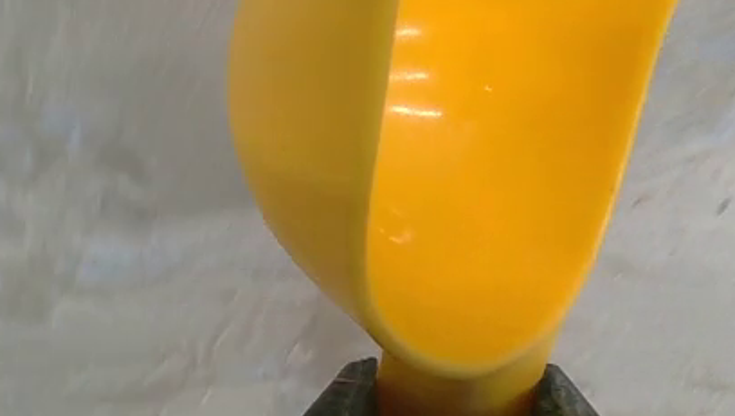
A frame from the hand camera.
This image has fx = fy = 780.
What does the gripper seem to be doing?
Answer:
It seems to be holding a scoop-shaped plastic object over a grey surface.
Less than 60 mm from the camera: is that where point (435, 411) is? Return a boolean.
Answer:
False
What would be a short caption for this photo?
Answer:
Gripper holding a yellow-orange scoop
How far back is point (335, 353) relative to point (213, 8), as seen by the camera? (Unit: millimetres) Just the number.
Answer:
41
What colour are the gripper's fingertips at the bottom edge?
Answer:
Black or dark grey
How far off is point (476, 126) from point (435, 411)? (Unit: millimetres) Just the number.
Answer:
48
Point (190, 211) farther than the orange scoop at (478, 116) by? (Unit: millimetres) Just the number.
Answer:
50
